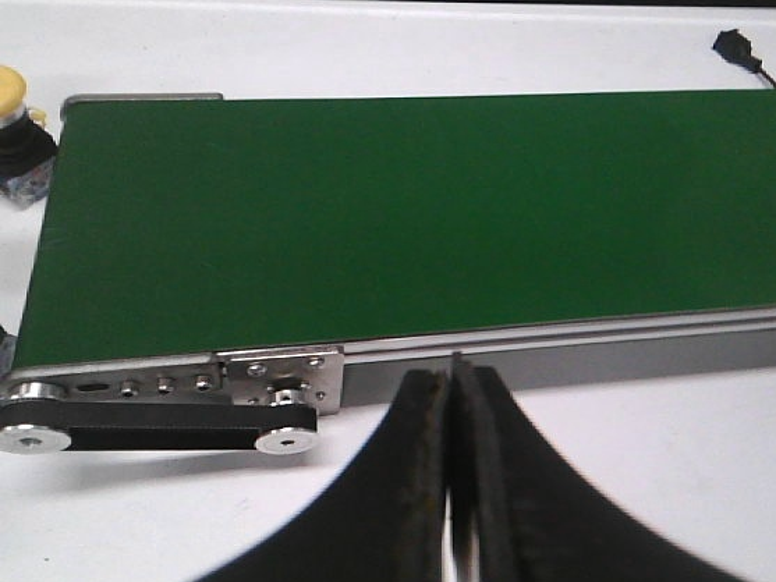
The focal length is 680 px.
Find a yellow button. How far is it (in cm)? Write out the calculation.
Position in the image: (14, 87)
Edges: (13, 70), (13, 112)
Size in the image = 112 − 70 = 42 px
True size ≈ 2.3 cm
Depth = focal length × true size / size in the image = 680 × 2.3 / 42 = 37.2 cm
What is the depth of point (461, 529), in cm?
10.6
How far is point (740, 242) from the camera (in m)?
0.36
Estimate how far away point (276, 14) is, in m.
0.52
